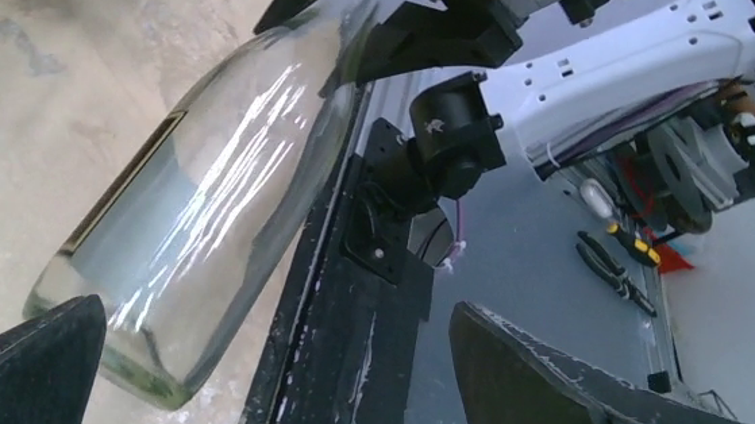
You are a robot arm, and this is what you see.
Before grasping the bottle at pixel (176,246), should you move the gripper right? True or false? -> false
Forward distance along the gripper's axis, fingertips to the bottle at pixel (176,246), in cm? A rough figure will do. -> approximately 7 centimetres
